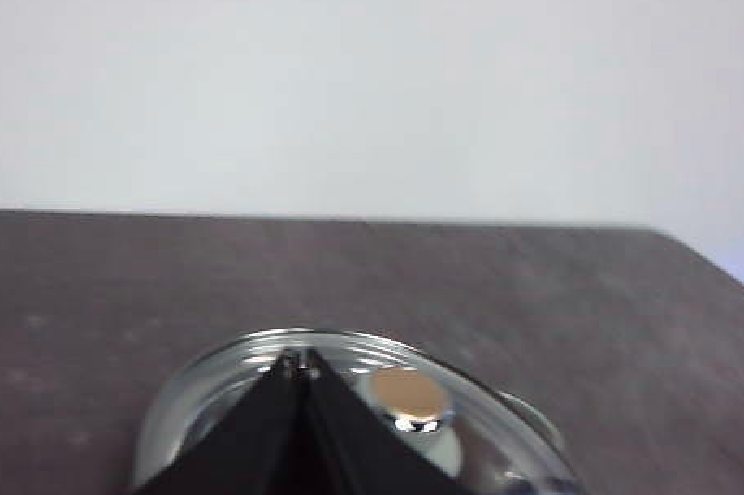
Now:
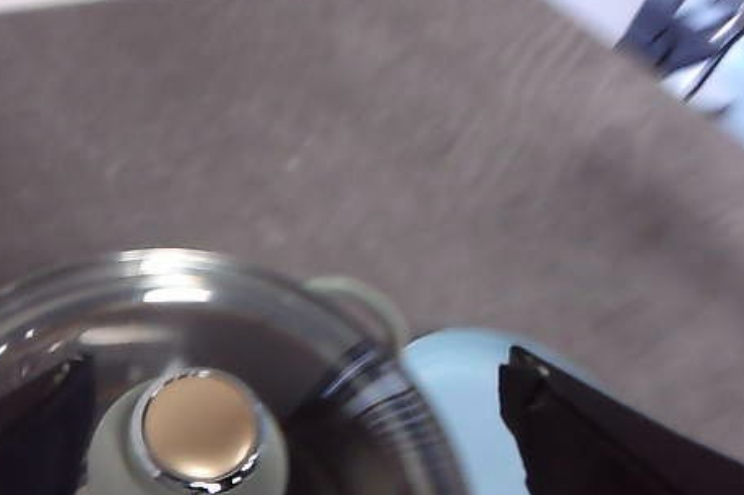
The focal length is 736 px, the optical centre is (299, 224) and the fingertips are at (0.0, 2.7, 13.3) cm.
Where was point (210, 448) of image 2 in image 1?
[414, 407]
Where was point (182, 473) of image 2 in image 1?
[394, 416]
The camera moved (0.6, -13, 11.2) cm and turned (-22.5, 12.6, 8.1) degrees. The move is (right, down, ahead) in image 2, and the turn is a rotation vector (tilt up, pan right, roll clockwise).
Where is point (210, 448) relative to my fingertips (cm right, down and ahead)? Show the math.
In image 1: (414, 407)
Lens distortion: small
With the camera's turn undone = (414, 407) rotated by (22.5, -12.6, -8.1) degrees = (253, 107)
Parallax in y = 107 - 448 = -341 px
Pixels from centre = 107 - 224 = -117 px
Depth = (focal length * move down - pixels from centre * move ahead) / parallax = (736 * (-13) - (-117) * 11.2) / (-341) = (-9568 - (-1310.4)) / (-341) = -8257.6 / (-341) = 24.2 cm
Right of the camera = (x - centre x) * depth / focal length = (210 - 299) * 24.2 / 736 = -2.9 cm
Down from the camera = (y - centre y) * depth / focal length = (448 - 224) * 24.2 / 736 = 7.4 cm
Offset = (right, down, depth) - fingertips = (-2.9, 7.4, 24.2) - (0.0, 2.7, 13.3) = (-2.9, 4.7, 10.9) cm
Between the fingers? no
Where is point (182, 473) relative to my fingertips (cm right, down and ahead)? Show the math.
In image 1: (394, 416)
Lens distortion: small
With the camera's turn undone = (394, 416) rotated by (22.5, -12.6, -8.1) degrees = (235, 118)
Parallax in y = 118 - 473 = -355 px
Pixels from centre = 118 - 224 = -106 px
Depth = (focal length * move down - pixels from centre * move ahead) / parallax = (736 * (-13) - (-106) * 11.2) / (-355) = (-9568 - (-1187.2)) / (-355) = -8380.8 / (-355) = 23.6 cm
Right of the camera = (x - centre x) * depth / focal length = (182 - 299) * 23.6 / 736 = -3.8 cm
Down from the camera = (y - centre y) * depth / focal length = (473 - 224) * 23.6 / 736 = 8.0 cm
Offset = (right, down, depth) - fingertips = (-3.8, 8.0, 23.6) - (0.0, 2.7, 13.3) = (-3.8, 5.3, 10.3) cm
Between the fingers? no
